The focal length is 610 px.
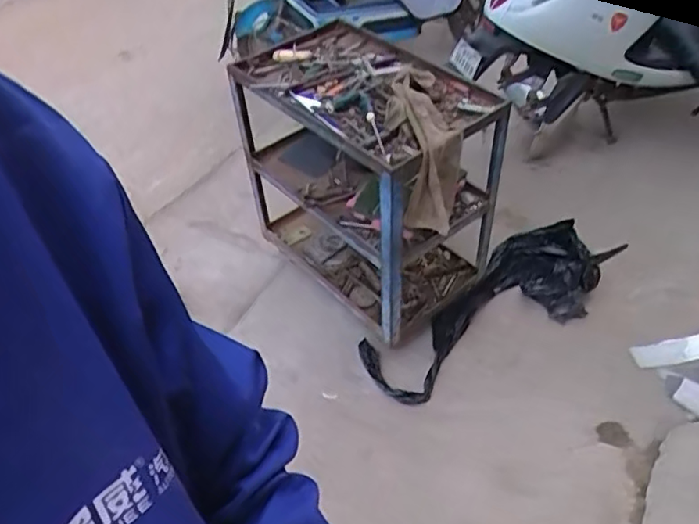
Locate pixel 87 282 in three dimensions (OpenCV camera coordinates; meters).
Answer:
(-0.113, 0.009, 0.264)

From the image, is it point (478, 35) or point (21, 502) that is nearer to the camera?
point (21, 502)

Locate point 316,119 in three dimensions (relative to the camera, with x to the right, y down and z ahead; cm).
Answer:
(-8.3, -35.5, 152.2)

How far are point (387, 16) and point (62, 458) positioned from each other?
2.782 meters

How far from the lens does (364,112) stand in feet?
5.026

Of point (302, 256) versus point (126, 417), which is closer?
point (126, 417)

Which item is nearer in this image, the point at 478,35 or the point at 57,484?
the point at 57,484

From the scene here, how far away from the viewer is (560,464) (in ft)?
5.225

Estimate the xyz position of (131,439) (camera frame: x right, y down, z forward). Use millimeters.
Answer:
(-92, 75, 258)

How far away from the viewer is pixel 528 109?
2.429m

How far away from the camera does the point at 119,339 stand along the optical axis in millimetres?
270

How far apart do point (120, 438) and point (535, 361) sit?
5.624 ft

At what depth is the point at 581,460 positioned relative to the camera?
5.252 feet

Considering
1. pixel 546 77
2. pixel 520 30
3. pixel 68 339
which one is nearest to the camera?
pixel 68 339

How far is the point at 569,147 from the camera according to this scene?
2.304 meters

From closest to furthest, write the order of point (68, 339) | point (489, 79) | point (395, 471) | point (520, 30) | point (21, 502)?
point (21, 502) → point (68, 339) → point (395, 471) → point (520, 30) → point (489, 79)

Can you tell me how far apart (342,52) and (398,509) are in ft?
4.318

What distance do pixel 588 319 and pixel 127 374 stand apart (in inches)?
71.68

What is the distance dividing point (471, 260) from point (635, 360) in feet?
1.830

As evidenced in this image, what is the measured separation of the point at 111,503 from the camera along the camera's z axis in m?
0.252

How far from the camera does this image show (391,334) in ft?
5.854

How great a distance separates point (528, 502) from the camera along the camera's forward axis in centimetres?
154.0

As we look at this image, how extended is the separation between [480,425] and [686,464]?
513 mm
